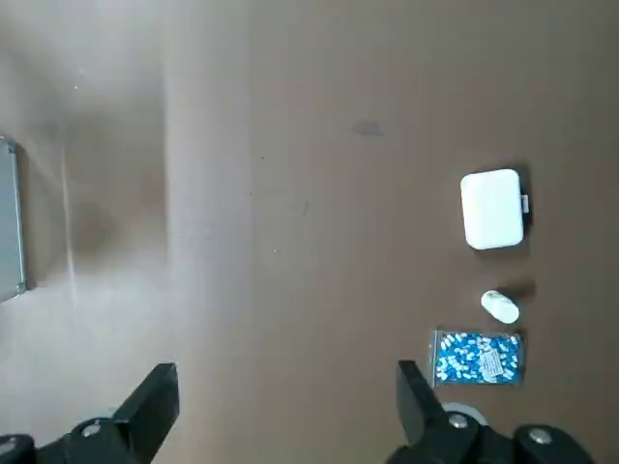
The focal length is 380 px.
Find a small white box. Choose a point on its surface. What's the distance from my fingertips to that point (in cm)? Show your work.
Where the fingertips would meet: at (290, 364), depth ~ 15.6 cm
Small white box: at (490, 193), depth ~ 51.4 cm
Ahead = object depth - fingertip depth = 51.4 - 15.6 = 35.8 cm
Right of the fingertips ~ 25.7 cm
Down from the fingertips ~ -11.0 cm
Distance = sqrt(ahead**2 + right**2 + down**2) = sqrt(35.8**2 + 25.7**2 + (-11.0)**2) = 45.4 cm
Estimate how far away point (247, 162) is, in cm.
55.9
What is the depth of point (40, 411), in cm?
63.7
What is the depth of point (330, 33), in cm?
52.7
